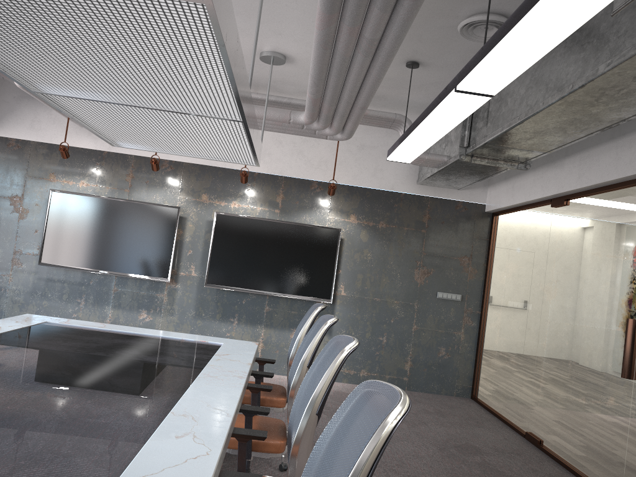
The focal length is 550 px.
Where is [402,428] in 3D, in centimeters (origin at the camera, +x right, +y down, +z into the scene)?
(81, 183, 530)

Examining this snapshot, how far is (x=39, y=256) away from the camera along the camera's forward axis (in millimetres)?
6787

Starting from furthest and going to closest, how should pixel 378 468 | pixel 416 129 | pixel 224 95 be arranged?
pixel 378 468 → pixel 416 129 → pixel 224 95

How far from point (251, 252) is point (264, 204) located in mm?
650

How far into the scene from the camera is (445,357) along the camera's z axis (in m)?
7.15

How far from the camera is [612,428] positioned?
4.20 meters

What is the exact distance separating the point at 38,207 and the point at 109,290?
54.3 inches

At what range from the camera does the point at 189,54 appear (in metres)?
2.48

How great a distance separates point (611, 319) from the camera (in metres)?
4.39

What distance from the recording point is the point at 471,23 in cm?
389

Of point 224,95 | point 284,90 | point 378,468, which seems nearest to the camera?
point 224,95

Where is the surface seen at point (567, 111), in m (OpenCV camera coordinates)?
(1.65, -0.84, 3.64)

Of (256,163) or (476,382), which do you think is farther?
(476,382)

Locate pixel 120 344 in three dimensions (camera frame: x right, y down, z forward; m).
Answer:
(-1.34, 0.72, 3.73)

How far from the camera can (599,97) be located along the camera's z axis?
3.32m

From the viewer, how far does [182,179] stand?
7.06 meters

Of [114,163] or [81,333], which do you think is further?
[114,163]

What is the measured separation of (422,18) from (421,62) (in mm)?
830

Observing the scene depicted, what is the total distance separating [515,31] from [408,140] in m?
1.91

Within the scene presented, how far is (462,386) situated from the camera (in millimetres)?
7149

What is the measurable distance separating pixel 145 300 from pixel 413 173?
382 cm

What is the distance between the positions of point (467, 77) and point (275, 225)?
451cm

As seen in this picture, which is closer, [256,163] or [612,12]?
[612,12]
